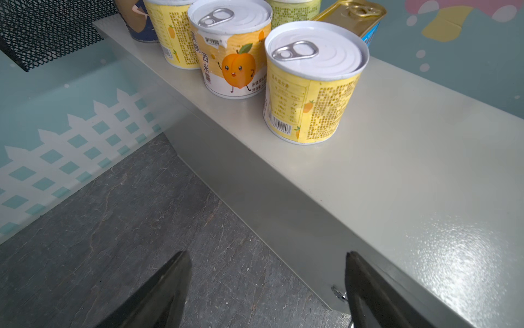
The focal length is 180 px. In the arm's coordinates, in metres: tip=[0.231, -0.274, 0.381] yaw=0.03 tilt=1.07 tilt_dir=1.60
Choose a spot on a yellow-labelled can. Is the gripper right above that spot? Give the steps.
Yellow-labelled can: pixel (317, 55)
Where the gripper would land: (262, 287)
Error right in the image ≈ 0.039 m
Error up in the image ≈ 0.119 m
Image right, in the arm's axes = (cos(yaw), sin(yaw)) = (cos(0.03), sin(0.03)) = (1.000, 0.030)
Image up, in the arm's axes = (-sin(yaw), cos(yaw)) = (-0.030, 1.000)
Move = error right × image right + error up × image up = 0.039 × (1.000, 0.030) + 0.119 × (-0.030, 1.000) = (0.035, 0.120) m
Goal = tip + move = (0.231, -0.274) + (0.035, 0.120) = (0.266, -0.154) m
Length of the move = √(0.035² + 0.120²) = 0.125 m
Lined up (within 0.02 m)? 0.125 ≥ 0.02, so no
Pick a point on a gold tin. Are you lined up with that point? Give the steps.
Gold tin: pixel (357, 15)
Where the gripper would land: (262, 287)
Error right in the image ≈ 0.099 m
Error up in the image ≈ 0.214 m
Image right, in the arm's axes = (cos(yaw), sin(yaw)) = (cos(0.03), sin(0.03)) = (1.000, 0.030)
Image up, in the arm's axes = (-sin(yaw), cos(yaw)) = (-0.030, 1.000)
Move = error right × image right + error up × image up = 0.099 × (1.000, 0.030) + 0.214 × (-0.030, 1.000) = (0.093, 0.217) m
Goal = tip + move = (0.231, -0.274) + (0.093, 0.217) = (0.324, -0.057) m
Length of the move = √(0.093² + 0.217²) = 0.236 m
Lined up (within 0.02 m)? 0.236 ≥ 0.02, so no
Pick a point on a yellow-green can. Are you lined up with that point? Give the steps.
Yellow-green can: pixel (290, 10)
Where the gripper would land: (262, 287)
Error right in the image ≈ 0.027 m
Error up in the image ≈ 0.211 m
Image right, in the arm's axes = (cos(yaw), sin(yaw)) = (cos(0.03), sin(0.03)) = (1.000, 0.030)
Image up, in the arm's axes = (-sin(yaw), cos(yaw)) = (-0.030, 1.000)
Move = error right × image right + error up × image up = 0.027 × (1.000, 0.030) + 0.211 × (-0.030, 1.000) = (0.021, 0.212) m
Goal = tip + move = (0.231, -0.274) + (0.021, 0.212) = (0.252, -0.062) m
Length of the move = √(0.021² + 0.212²) = 0.213 m
Lined up (within 0.02 m)? 0.213 ≥ 0.02, so no
